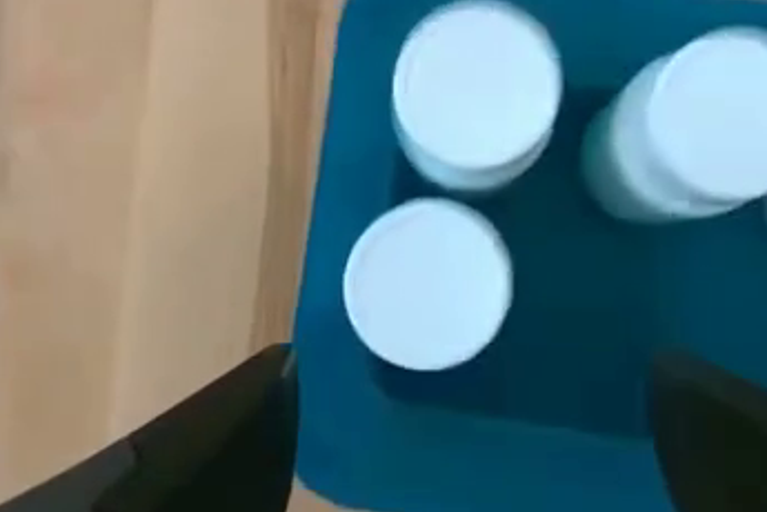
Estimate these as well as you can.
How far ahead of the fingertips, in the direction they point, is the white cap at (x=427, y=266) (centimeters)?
Around 4.0 centimeters.
